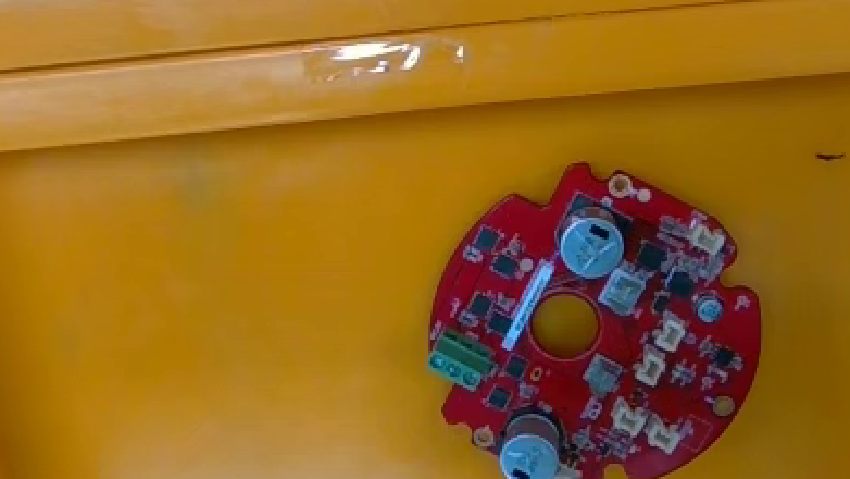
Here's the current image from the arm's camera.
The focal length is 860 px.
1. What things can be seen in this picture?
A circuit board and a yellow-orange surface with a ledge
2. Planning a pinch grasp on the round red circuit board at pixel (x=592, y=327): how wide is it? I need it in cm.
That'd be about 9.3 cm.
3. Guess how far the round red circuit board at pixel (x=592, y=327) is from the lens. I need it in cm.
It's 24.7 cm away.
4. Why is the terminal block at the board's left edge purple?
It isn't purple; the terminal block at the left edge is green.
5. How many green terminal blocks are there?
One
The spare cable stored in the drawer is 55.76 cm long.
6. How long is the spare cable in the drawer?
55.76 cm
